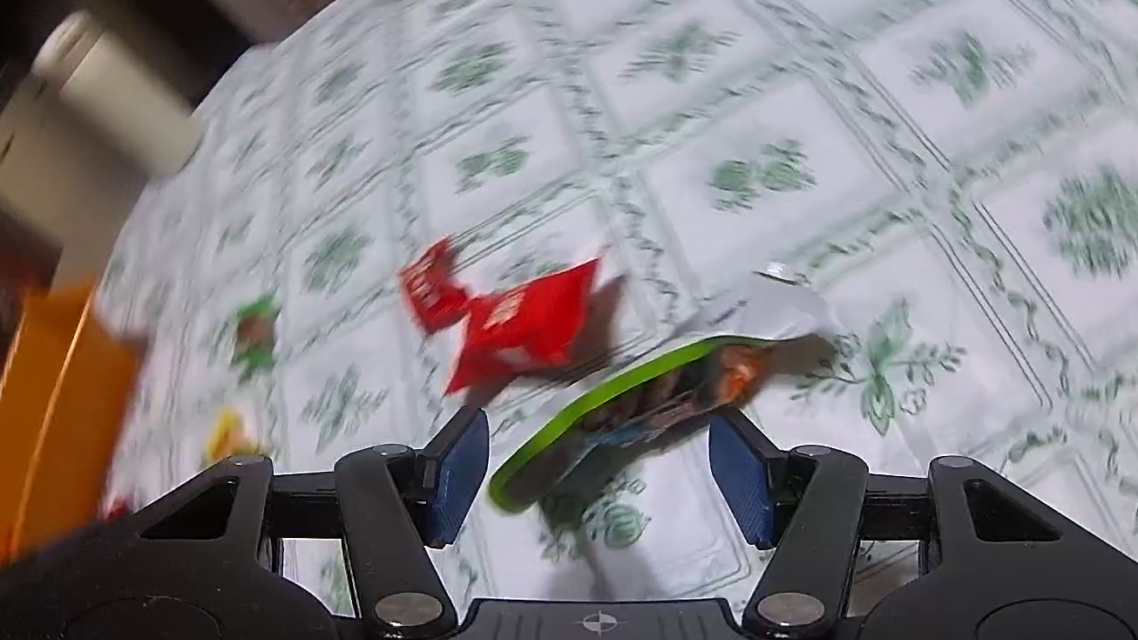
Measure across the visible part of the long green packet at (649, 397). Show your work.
Real span ≈ 11.2 cm
Edges: (493, 499), (814, 291)
Span in pixels = √((814 - 493)² + (499 - 291)²) = 382 px
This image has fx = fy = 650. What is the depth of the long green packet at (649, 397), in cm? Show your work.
Depth = focal length · real span / span in pixels = 650 · 11.2 / 382 = 19.1 cm
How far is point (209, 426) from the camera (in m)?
0.308
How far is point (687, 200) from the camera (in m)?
0.245
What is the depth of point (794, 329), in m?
0.175
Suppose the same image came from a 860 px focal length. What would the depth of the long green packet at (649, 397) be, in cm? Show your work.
Depth = focal length · real span / span in pixels = 860 · 11.2 / 382 = 25.2 cm
